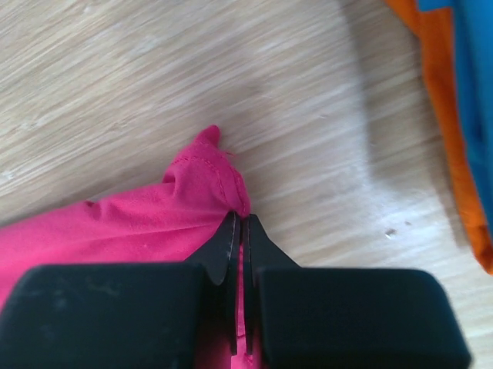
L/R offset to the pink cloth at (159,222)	Left by 0.04 m
